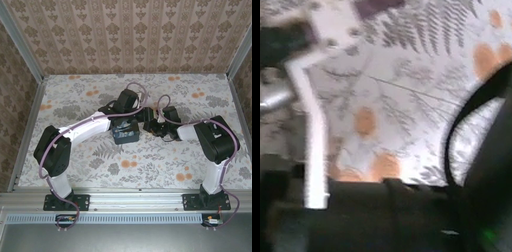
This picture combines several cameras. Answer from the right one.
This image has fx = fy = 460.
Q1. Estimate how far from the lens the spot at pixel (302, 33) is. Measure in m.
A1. 0.157 m

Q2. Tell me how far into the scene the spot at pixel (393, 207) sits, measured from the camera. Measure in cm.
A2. 17.5 cm

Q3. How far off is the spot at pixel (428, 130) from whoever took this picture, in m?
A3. 0.377 m

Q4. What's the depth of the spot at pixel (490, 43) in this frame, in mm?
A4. 466 mm

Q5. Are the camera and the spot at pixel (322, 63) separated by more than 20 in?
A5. no

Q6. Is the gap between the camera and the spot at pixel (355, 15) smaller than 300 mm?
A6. yes

